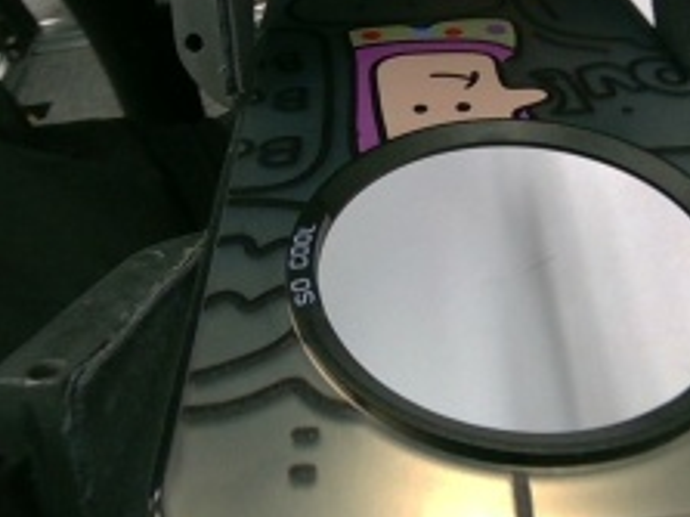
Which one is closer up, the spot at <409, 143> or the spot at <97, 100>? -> spot at <409, 143>
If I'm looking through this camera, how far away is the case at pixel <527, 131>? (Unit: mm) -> 90
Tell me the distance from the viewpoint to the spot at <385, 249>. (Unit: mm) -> 77
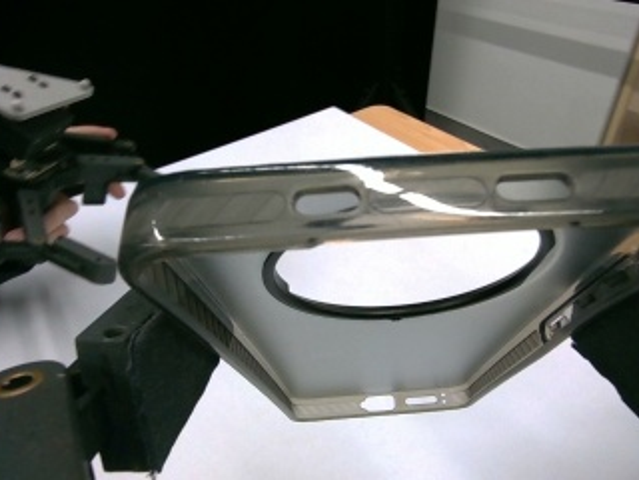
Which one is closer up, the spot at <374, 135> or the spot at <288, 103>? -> spot at <374, 135>
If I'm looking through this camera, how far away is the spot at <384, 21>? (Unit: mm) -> 1454
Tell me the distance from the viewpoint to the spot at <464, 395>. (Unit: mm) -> 156
